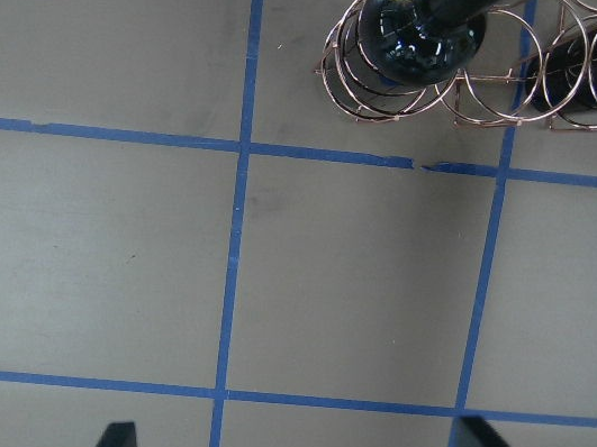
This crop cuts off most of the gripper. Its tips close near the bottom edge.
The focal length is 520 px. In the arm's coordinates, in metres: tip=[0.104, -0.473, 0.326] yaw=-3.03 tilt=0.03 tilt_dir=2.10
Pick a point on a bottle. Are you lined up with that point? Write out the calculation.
Bottle: pixel (422, 20)
Spot straight below the gripper: (263, 259)
Offset right in the image ≈ 0.081 m
Offset up in the image ≈ 0.159 m
Image right, in the arm's axes = (cos(yaw), sin(yaw)) = (cos(-3.03), sin(-3.03)) = (-0.994, -0.111)
Image up, in the arm's axes = (-sin(yaw), cos(yaw)) = (0.111, -0.994)
Move = offset right × image right + offset up × image up = 0.081 × (-0.994, -0.111) + 0.159 × (0.111, -0.994) = (-0.063, -0.167) m
Target = tip + move = (0.104, -0.473) + (-0.063, -0.167) = (0.041, -0.640) m
Distance to move = √((-0.063)² + (-0.167)²) = 0.178 m
Lined up (within 0.02 m)? 0.178 ≥ 0.02, so no
